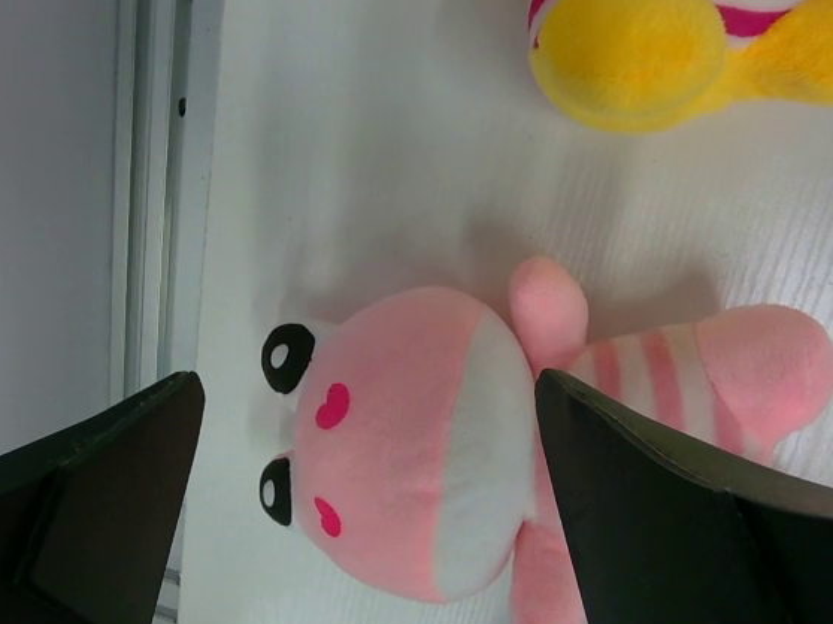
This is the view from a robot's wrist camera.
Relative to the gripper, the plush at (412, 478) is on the right.
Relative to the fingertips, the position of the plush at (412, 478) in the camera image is lower.
